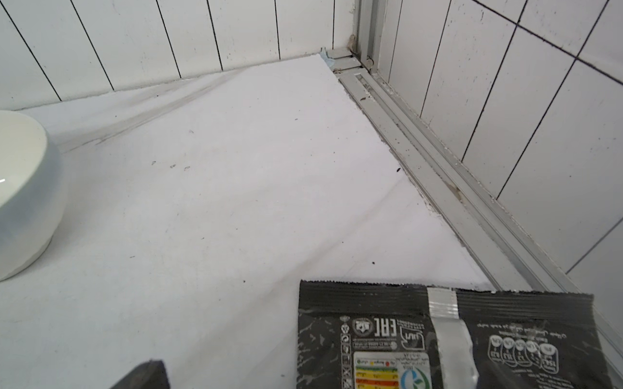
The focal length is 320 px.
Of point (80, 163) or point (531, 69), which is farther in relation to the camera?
point (80, 163)

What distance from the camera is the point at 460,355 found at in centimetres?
15.9

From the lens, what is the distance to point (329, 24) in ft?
1.339

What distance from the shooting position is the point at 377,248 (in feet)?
0.723

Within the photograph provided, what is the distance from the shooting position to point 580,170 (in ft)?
0.746

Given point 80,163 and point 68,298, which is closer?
point 68,298

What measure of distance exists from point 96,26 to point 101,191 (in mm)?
195

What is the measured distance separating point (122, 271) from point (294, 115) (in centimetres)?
19.2

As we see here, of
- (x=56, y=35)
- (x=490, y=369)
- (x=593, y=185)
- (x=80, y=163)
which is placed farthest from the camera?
(x=56, y=35)

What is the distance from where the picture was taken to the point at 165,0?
34.8 centimetres

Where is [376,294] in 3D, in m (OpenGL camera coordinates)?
(0.038, -0.054, -0.186)

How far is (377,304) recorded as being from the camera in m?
0.183

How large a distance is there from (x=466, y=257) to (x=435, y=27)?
0.768 feet

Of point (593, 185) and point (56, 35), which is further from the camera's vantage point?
point (56, 35)

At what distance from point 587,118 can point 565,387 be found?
0.540 ft

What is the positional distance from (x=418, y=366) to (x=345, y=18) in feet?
1.243

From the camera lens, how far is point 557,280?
24.9cm

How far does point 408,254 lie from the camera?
21.7cm

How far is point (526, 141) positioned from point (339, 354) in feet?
0.738

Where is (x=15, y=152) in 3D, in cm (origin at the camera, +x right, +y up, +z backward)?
(-19.9, 2.7, -22.7)

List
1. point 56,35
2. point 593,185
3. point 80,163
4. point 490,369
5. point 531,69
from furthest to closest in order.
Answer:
1. point 56,35
2. point 80,163
3. point 531,69
4. point 593,185
5. point 490,369

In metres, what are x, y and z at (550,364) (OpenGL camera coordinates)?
(0.119, -0.079, -0.156)

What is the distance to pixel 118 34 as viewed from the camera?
1.169ft
